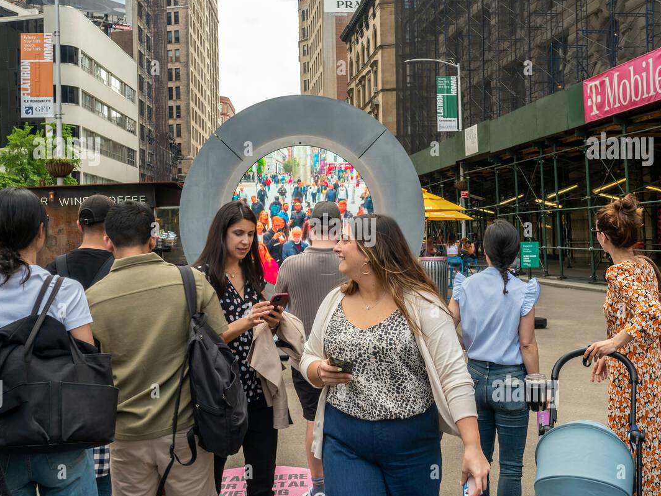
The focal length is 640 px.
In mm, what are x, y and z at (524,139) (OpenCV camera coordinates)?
(6319, -3525, 20936)

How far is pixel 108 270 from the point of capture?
381 cm

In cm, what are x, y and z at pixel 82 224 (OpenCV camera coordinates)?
(-151, -15, 397)

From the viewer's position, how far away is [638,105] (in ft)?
49.8

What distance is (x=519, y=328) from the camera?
362cm

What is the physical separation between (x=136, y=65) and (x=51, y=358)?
6898 centimetres

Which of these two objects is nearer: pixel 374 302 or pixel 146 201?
pixel 374 302

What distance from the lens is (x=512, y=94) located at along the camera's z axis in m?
25.7

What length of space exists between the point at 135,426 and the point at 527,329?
84.5 inches

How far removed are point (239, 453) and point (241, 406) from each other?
9.31 feet

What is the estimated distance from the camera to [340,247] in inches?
107

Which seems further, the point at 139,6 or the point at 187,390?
the point at 139,6

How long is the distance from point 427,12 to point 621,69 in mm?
21841

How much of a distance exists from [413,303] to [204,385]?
92 centimetres

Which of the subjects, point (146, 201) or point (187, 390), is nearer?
point (187, 390)

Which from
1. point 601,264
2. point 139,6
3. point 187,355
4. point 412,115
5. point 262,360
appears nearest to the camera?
point 187,355

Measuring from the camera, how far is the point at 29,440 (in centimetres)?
223

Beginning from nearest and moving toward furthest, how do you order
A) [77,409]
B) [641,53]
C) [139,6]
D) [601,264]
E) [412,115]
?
[77,409] < [641,53] < [601,264] < [412,115] < [139,6]

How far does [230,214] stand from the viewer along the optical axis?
3.53m

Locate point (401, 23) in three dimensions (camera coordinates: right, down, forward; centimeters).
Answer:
(438, -1393, 4021)

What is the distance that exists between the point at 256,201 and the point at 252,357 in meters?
2.60

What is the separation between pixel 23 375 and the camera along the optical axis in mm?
2255

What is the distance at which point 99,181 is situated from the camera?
52485mm
